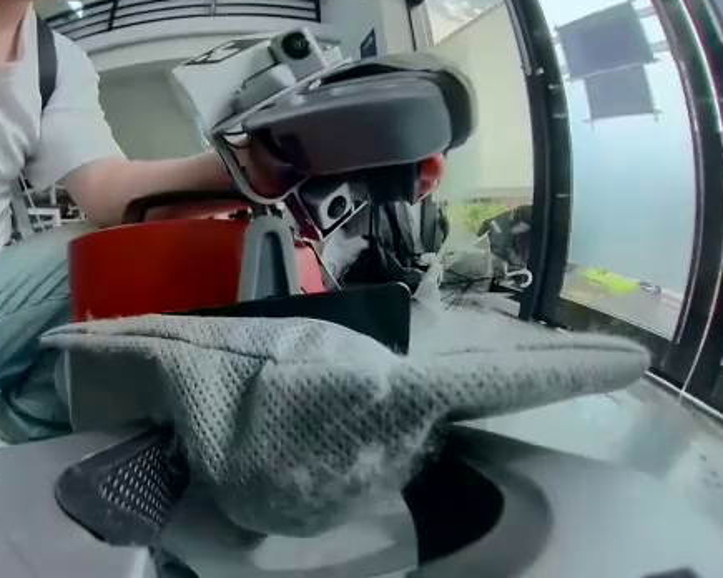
Of the spot at pixel 363,231 and the spot at pixel 501,289, the one nearer the lens is the spot at pixel 501,289.
Of the spot at pixel 526,311 and the spot at pixel 366,266, the one nearer the lens is the spot at pixel 526,311.
Of the spot at pixel 348,279 and the spot at pixel 516,206, the one nearer the lens is the spot at pixel 516,206.
In this image, the depth of the spot at pixel 328,249 is roughly 1.8 m.
The straight-line distance between the spot at pixel 363,231 and the spot at pixel 501,289 is 1.0 m.
